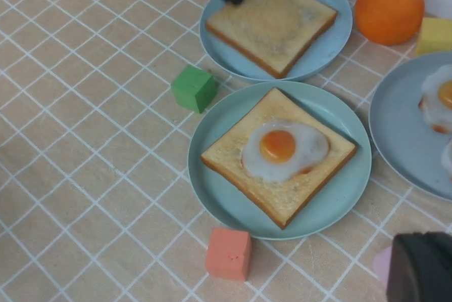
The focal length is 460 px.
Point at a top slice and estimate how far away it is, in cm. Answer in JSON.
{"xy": [269, 27], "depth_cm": 57.0}
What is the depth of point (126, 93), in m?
0.57
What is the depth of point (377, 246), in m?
0.43
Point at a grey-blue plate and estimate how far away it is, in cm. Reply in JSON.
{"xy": [409, 144], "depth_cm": 48.1}
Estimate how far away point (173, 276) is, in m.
0.44
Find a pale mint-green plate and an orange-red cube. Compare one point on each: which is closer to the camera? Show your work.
Pale mint-green plate: pixel (224, 201), depth ≈ 47.4 cm
Orange-red cube: pixel (229, 243), depth ≈ 41.5 cm
Comparison: 41.5 < 47.4
Closer to the camera: orange-red cube
